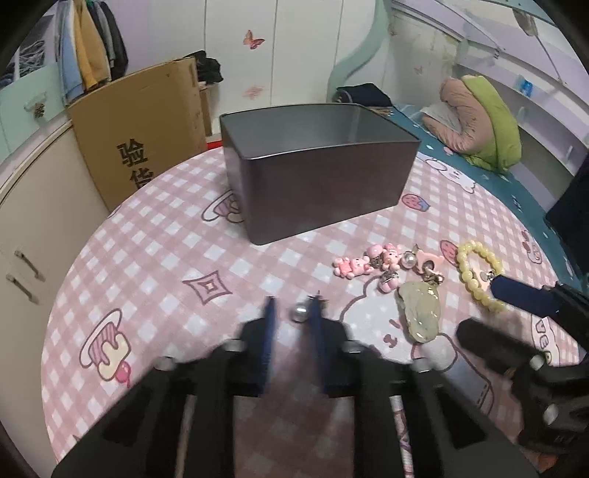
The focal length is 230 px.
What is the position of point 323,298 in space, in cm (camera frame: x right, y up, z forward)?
(1.7, -3.2, 13.7)

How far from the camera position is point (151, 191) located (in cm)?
20.2

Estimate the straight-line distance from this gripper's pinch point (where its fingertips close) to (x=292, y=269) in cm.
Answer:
2.8

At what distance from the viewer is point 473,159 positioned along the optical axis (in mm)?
981

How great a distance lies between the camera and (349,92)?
1.105 m

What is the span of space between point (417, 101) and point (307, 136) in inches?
73.98

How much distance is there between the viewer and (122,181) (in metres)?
0.651

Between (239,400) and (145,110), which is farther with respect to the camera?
(145,110)

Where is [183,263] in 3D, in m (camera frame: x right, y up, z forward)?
(-0.080, -0.012, 0.148)

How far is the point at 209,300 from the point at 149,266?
0.198 feet

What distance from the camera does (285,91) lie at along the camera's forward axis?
1.212 metres

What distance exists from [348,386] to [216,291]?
0.100m

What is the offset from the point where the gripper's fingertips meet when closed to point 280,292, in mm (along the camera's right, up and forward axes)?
(-9, 6, 8)

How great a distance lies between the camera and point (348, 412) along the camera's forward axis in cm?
9.3

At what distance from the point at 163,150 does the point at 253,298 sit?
74.8cm

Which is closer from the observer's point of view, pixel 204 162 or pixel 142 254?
pixel 142 254

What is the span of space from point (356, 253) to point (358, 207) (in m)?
0.041

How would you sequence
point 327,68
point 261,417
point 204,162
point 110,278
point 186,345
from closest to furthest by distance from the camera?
point 261,417 → point 186,345 → point 110,278 → point 204,162 → point 327,68

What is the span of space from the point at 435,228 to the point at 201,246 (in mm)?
202

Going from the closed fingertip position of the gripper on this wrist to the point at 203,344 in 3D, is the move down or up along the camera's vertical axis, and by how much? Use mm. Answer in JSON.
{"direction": "down", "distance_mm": 21}

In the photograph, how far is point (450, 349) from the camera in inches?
4.42

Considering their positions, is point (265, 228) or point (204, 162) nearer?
point (265, 228)

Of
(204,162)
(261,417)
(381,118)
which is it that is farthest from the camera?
(204,162)

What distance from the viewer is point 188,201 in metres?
0.191

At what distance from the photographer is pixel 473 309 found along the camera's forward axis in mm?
130

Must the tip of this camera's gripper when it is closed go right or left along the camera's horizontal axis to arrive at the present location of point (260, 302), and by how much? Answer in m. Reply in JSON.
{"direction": "left", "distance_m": 0.021}

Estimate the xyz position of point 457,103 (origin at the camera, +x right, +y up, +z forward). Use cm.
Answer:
(100.7, 89.3, 93.6)
